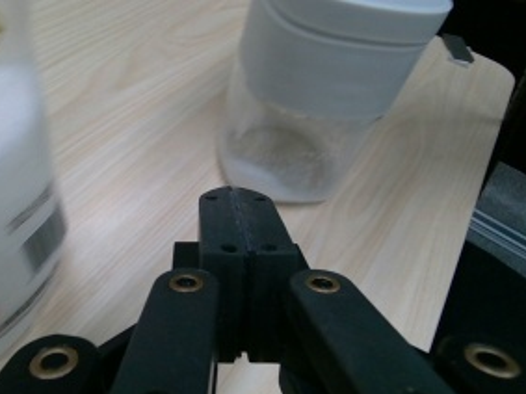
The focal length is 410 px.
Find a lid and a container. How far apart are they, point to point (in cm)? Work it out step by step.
Lid: pixel (376, 21), depth ≈ 15.3 cm
Container: pixel (328, 54), depth ≈ 16.5 cm
Difference across the image ≈ 1.7 cm
Depth difference = 16.5 − 15.3 = 1.2 cm
Straight-line distance = √(difference across the image² + depth difference²) = √(1.7² + 1.2²) = 2.1 cm
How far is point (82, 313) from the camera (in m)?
0.182
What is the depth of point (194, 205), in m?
0.230
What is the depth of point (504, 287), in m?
0.328
